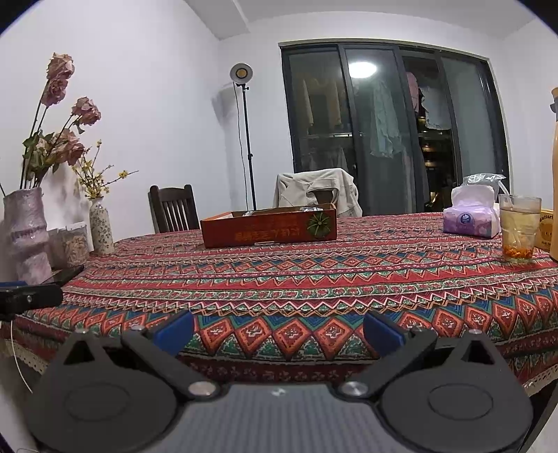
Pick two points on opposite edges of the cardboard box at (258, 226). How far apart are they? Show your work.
True span ~ 32.0 cm
Endpoints: (201, 230), (336, 221)
Span in the image = sqrt((336 - 201)**2 + (230 - 221)**2) = 135 px
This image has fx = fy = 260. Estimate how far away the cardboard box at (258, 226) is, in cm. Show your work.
Depth = focal length * true span / span in the image = 260 * 32.0 / 135 = 61.6 cm
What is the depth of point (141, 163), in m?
1.059
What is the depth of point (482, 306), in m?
0.199
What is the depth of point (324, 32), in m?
1.780
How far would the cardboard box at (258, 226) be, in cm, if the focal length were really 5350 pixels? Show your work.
Depth = focal length * true span / span in the image = 5350 * 32.0 / 135 = 1268.1 cm
